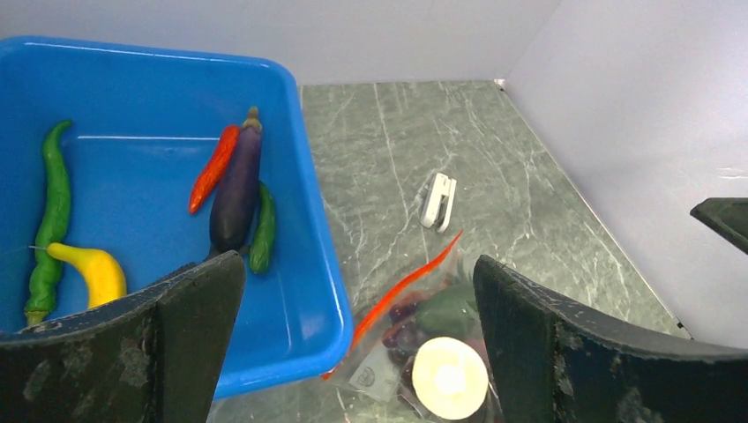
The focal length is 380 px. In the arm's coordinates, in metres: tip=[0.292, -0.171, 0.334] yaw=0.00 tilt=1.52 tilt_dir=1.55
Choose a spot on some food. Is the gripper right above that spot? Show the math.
Food: pixel (213, 171)
Spot straight below the gripper: (286, 374)
Error right in the picture ~ -0.118 m
Error up in the picture ~ 0.256 m
Picture right, in the arm's axes = (cos(yaw), sin(yaw)) = (cos(0.00), sin(0.00)) = (1.000, 0.000)
Picture up, in the arm's axes = (-sin(yaw), cos(yaw)) = (0.000, 1.000)
Move = error right * picture right + error up * picture up = -0.118 * (1.000, 0.000) + 0.256 * (0.000, 1.000) = (-0.118, 0.256) m
Goal = tip + move = (0.292, -0.171) + (-0.118, 0.256) = (0.174, 0.085) m
Distance to move = sqrt((-0.118)**2 + 0.256**2) = 0.282 m
Lined up (within 0.02 m)? 0.282 >= 0.02, so no
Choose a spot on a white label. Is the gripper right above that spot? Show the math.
White label: pixel (375, 379)
Spot straight below the gripper: (286, 374)
Error right in the picture ~ 0.116 m
Error up in the picture ~ 0.032 m
Picture right, in the arm's axes = (cos(yaw), sin(yaw)) = (cos(0.00), sin(0.00)) = (1.000, 0.000)
Picture up, in the arm's axes = (-sin(yaw), cos(yaw)) = (0.000, 1.000)
Move = error right * picture right + error up * picture up = 0.116 * (1.000, 0.000) + 0.032 * (0.000, 1.000) = (0.116, 0.032) m
Goal = tip + move = (0.292, -0.171) + (0.116, 0.032) = (0.408, -0.139) m
Distance to move = sqrt(0.116**2 + 0.032**2) = 0.120 m
Lined up (within 0.02 m)? 0.120 >= 0.02, so no
